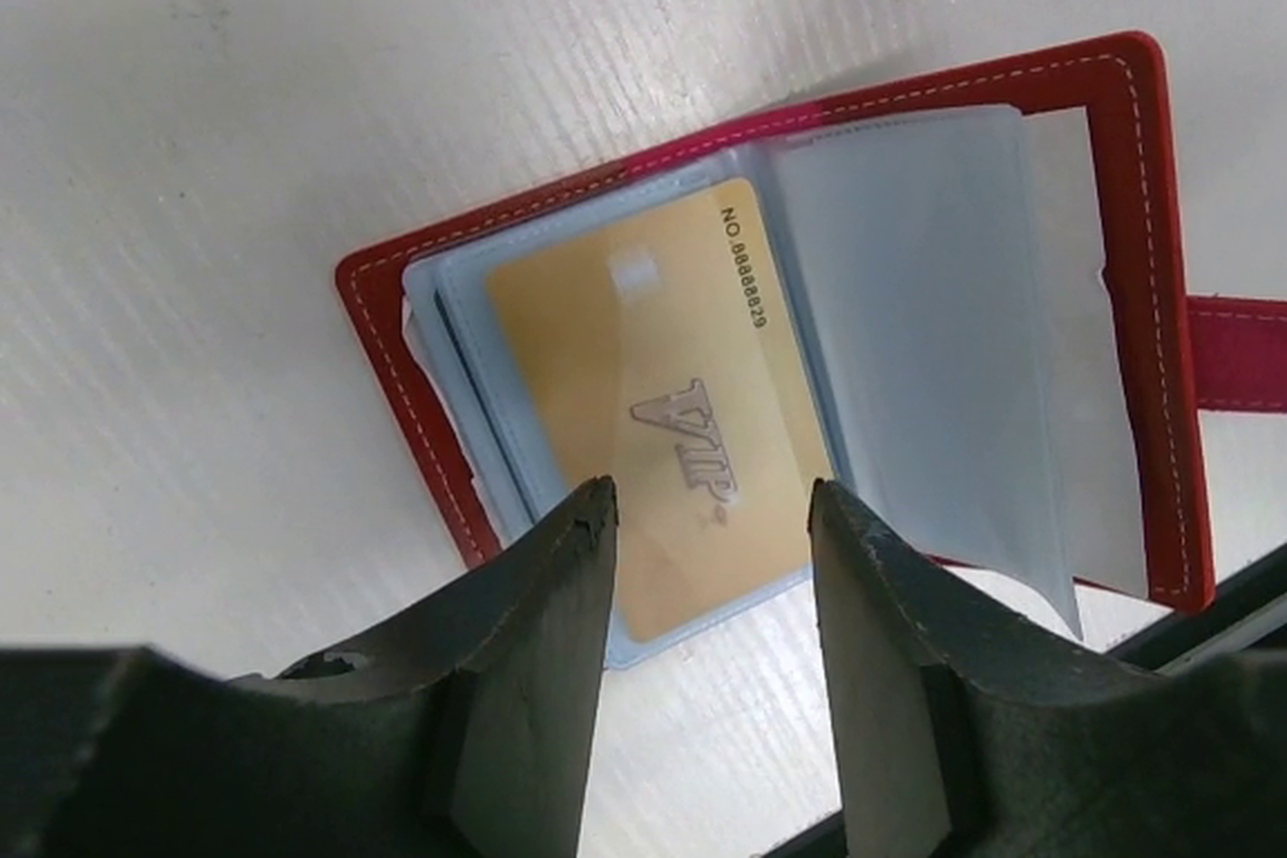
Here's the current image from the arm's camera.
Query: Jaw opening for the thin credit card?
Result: Around 0.05 metres.
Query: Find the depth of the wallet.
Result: Around 0.16 metres.
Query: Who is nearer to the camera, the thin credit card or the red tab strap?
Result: The red tab strap.
